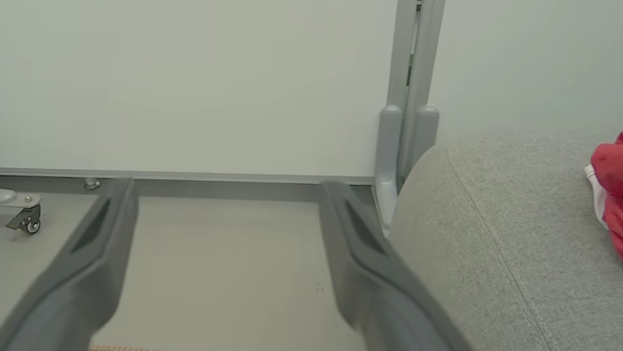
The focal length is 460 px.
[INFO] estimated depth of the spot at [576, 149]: 50 centimeters.
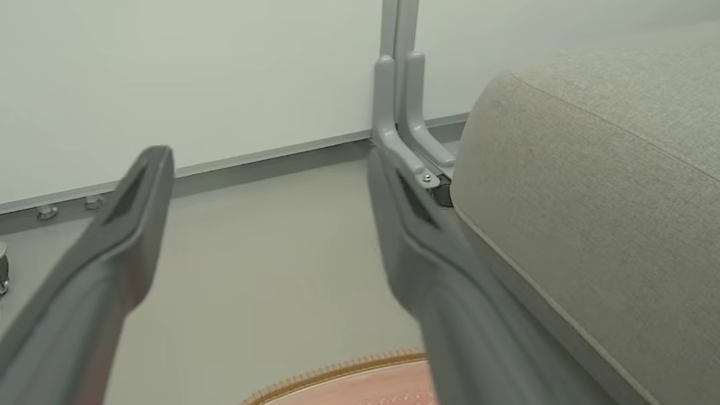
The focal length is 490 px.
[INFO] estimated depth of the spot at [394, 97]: 99 centimeters.
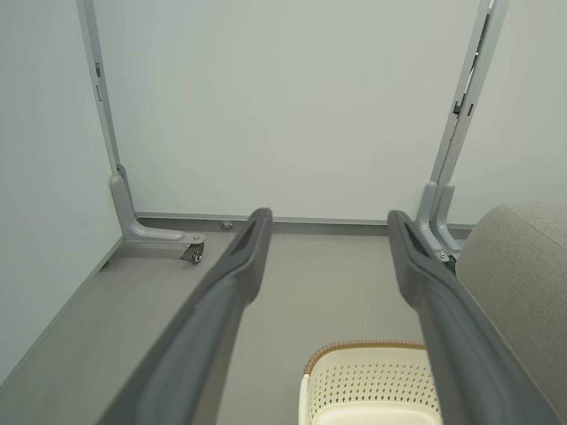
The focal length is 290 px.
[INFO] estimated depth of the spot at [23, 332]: 52 centimeters.
